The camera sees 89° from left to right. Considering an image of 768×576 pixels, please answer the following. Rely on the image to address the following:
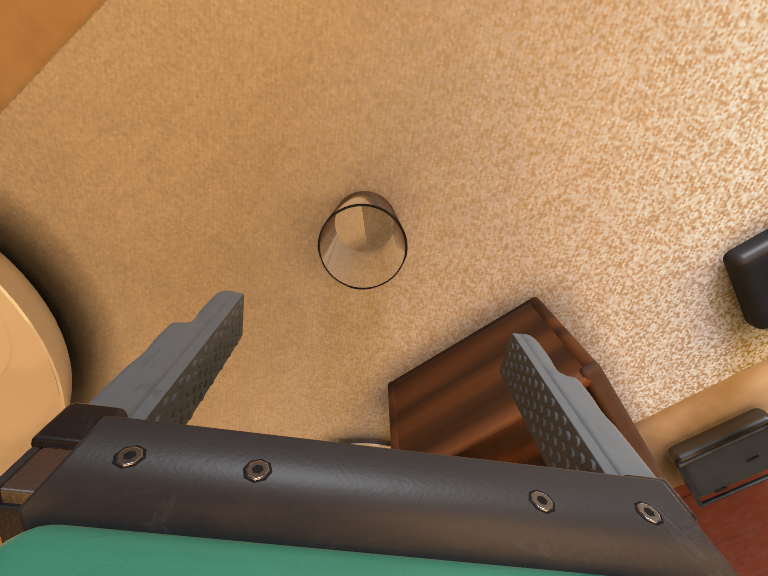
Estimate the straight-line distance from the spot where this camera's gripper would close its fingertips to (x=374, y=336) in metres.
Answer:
0.290

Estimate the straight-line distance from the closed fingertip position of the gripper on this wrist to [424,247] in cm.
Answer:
25.7

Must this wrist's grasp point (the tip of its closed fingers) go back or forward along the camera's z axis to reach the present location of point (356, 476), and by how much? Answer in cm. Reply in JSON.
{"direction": "back", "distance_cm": 9.6}

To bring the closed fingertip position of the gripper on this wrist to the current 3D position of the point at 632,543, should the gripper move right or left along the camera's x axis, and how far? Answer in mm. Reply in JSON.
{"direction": "right", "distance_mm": 44}

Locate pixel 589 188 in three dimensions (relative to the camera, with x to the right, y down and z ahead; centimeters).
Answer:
(20.5, -9.9, 38.8)

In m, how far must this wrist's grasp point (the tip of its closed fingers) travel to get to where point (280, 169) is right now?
0.267

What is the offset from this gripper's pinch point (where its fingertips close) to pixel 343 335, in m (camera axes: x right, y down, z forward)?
(-0.044, 0.036, 0.286)

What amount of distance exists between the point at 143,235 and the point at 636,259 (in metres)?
0.519

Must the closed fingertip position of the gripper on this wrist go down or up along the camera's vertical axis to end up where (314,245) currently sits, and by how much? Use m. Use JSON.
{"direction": "up", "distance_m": 0.064}

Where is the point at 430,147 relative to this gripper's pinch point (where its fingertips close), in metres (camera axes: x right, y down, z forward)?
(0.047, -0.153, 0.205)

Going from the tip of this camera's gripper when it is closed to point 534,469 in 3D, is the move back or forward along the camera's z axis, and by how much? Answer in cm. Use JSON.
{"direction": "back", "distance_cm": 8.7}

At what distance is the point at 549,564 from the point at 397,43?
0.373 meters

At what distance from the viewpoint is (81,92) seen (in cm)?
34.3

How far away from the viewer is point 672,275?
429 mm

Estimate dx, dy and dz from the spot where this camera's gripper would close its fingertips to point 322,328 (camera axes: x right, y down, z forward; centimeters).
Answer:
(-6.8, 2.7, 28.1)

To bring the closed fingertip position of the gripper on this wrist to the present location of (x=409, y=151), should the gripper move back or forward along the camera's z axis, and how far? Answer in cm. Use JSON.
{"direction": "forward", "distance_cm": 20.6}

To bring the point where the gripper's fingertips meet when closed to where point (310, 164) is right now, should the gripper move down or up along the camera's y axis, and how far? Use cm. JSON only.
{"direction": "up", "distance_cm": 13.8}

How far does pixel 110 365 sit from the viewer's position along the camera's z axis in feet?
1.502

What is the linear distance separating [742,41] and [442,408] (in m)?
0.424

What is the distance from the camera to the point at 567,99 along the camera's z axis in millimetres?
355
